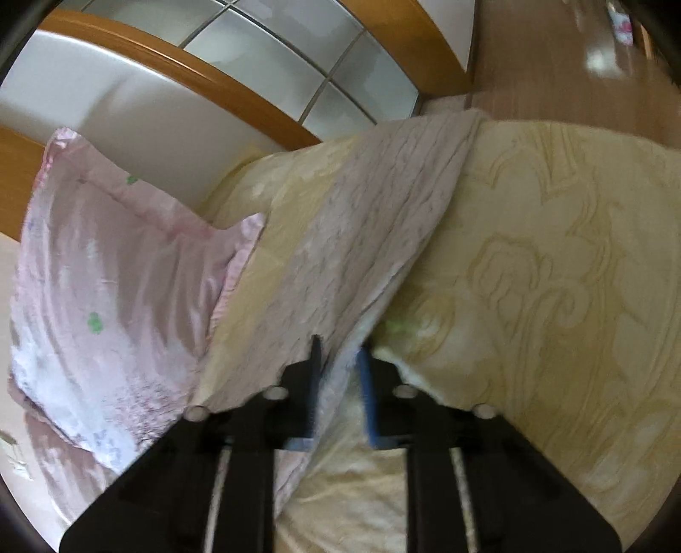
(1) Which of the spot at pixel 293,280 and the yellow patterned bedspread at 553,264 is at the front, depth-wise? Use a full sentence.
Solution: Of the spot at pixel 293,280 and the yellow patterned bedspread at 553,264, the one in front from the camera's view is the yellow patterned bedspread at 553,264.
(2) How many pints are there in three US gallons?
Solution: There are 24 US pints in three US gallons.
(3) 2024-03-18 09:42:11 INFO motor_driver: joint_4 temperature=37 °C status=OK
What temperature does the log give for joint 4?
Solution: The log gives a temperature of 37 °C for joint 4.
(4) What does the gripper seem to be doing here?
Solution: It seems to be handling or folding a piece of knitted fabric on a bed.
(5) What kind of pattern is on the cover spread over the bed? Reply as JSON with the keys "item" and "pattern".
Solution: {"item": "bed cover", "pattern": "swirling floral"}
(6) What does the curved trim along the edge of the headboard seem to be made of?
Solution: Wood
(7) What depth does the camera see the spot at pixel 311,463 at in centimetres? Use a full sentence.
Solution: The spot at pixel 311,463 appears at a camera distance of 11.7 centimeters.
